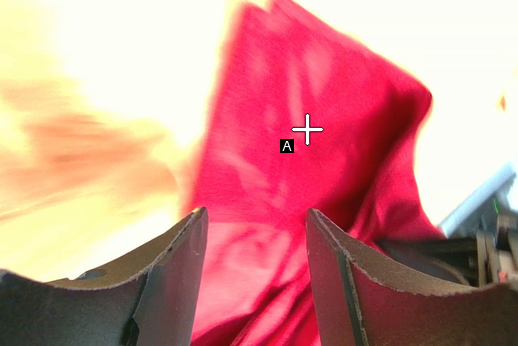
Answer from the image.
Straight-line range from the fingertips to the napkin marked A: 6.9 cm.
